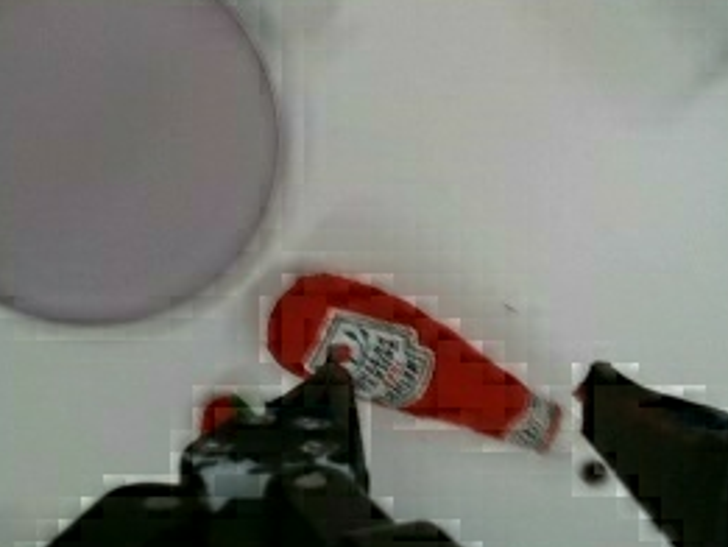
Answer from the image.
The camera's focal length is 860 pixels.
Question: quick check: the spot at (503, 394) or the spot at (684, 540) closer to cam? Answer in a sentence.
Answer: Between the spot at (503, 394) and the spot at (684, 540), the one that comes first in depth is the spot at (684, 540).

Question: How far does the spot at (32, 244) lie from the point of view of this shot? Answer in a sentence.
Answer: The camera is separated from the spot at (32, 244) by 19.8 inches.

Question: Is the spot at (495, 4) or is the spot at (313, 492) the farther one from the camera? Answer in a sentence.
Answer: Of the spot at (495, 4) and the spot at (313, 492), the more remote from the camera is the spot at (495, 4).

